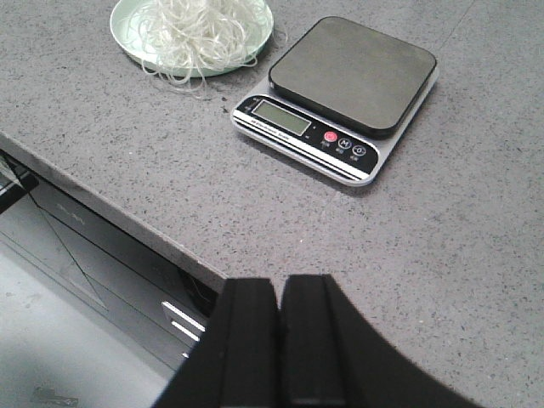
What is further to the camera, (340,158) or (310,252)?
(340,158)

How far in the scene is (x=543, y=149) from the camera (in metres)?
0.422

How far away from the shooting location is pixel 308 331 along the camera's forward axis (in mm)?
87

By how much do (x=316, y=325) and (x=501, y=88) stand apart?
48.4cm

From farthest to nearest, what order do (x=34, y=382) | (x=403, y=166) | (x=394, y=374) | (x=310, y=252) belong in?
(x=34, y=382) > (x=403, y=166) > (x=310, y=252) > (x=394, y=374)

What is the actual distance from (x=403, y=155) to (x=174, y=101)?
0.235m

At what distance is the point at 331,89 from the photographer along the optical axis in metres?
0.402

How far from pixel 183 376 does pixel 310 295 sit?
3.7 centimetres

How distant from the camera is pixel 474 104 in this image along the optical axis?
45.8 centimetres

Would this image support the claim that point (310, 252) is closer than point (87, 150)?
Yes

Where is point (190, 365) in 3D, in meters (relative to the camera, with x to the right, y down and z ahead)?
(-0.014, 0.031, 0.076)

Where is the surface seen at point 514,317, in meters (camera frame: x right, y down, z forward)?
(0.183, 0.092, 0.316)

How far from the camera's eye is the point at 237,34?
1.449ft

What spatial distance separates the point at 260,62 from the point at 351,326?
16.96 inches

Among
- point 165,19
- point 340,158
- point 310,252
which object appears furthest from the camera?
point 165,19

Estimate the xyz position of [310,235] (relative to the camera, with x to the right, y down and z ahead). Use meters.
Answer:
(0.034, 0.034, 0.346)

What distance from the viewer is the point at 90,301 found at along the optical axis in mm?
1063

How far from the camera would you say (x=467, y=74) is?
1.600ft

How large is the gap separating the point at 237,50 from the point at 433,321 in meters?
0.315

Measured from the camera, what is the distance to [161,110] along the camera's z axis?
0.421 meters

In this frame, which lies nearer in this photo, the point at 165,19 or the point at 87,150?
the point at 87,150

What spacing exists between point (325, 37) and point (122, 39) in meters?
0.223

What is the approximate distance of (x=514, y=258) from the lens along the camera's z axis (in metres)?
0.346
